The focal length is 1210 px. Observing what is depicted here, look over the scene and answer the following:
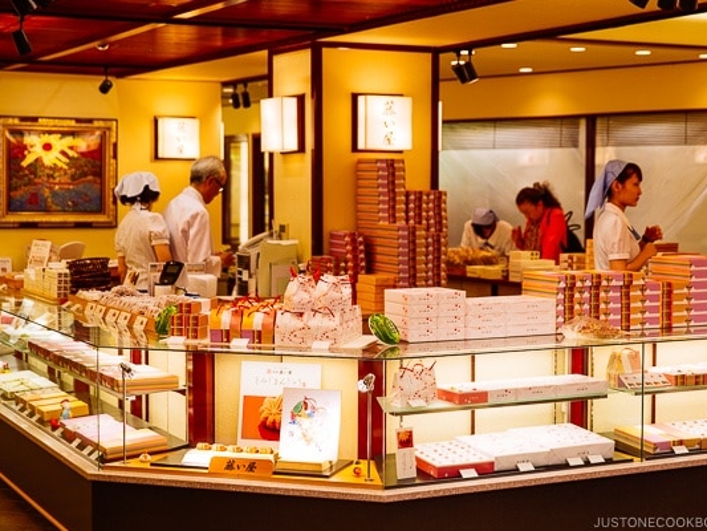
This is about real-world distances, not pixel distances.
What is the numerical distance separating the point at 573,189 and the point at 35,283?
6800 mm

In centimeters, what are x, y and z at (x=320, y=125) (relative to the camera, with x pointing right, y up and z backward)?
(-23, 99, -859)

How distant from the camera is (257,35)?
8862 millimetres

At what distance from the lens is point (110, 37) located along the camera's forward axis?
9.09 metres

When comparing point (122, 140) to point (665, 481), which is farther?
point (122, 140)

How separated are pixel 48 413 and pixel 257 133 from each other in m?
8.74

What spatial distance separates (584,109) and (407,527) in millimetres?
8297

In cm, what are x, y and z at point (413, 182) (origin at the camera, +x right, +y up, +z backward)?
(44, 62, -903)

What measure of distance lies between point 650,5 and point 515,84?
5.82 meters

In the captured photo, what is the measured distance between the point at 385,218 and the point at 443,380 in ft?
11.2

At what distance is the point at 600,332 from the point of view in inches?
211

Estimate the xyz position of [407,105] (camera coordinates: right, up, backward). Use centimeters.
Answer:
(39, 115, -875)

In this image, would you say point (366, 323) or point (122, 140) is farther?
point (122, 140)

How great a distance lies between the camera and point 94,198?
39.5 feet

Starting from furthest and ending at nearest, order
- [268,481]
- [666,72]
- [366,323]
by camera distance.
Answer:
[666,72] → [366,323] → [268,481]

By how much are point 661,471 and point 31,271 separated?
13.8ft

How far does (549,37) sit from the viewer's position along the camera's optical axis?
8482 mm

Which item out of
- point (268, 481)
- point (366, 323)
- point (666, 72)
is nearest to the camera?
point (268, 481)

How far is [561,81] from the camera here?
1253 cm

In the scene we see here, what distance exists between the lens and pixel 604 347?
5415mm

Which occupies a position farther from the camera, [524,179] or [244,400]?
[524,179]

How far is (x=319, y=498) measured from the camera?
15.8 ft

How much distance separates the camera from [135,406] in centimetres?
544
